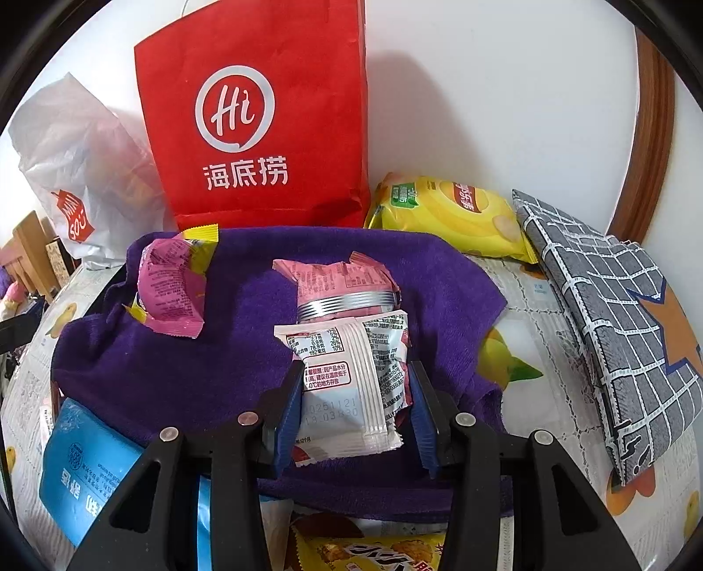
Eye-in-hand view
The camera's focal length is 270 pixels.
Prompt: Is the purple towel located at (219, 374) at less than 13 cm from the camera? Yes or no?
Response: no

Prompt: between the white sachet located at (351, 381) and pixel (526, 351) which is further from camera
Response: pixel (526, 351)

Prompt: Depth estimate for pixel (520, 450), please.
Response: 6.2 cm

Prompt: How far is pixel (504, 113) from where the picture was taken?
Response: 25.0 cm

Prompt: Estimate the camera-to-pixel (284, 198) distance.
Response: 22.9 cm

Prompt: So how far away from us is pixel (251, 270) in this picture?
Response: 24.3 cm

